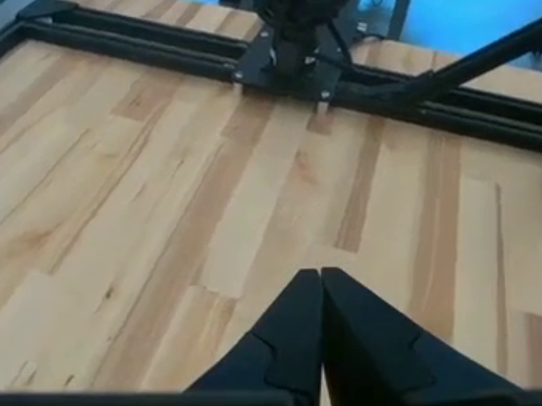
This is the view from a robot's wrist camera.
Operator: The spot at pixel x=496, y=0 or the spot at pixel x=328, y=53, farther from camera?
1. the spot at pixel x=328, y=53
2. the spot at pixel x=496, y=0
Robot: 2
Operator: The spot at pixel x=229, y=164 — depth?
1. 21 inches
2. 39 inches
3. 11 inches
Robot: 1
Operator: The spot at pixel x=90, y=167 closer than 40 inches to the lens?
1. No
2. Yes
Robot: 2
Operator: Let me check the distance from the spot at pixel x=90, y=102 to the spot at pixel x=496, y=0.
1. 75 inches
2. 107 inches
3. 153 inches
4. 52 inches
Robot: 2
